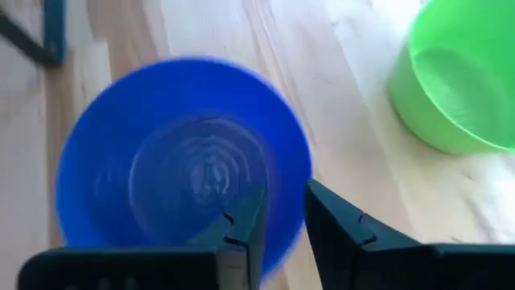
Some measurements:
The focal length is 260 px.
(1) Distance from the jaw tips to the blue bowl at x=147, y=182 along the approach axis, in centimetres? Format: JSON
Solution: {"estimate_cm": 4.5}
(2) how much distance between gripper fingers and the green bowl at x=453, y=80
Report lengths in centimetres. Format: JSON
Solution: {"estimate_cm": 18.7}
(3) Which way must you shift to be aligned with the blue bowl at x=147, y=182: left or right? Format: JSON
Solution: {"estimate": "left"}
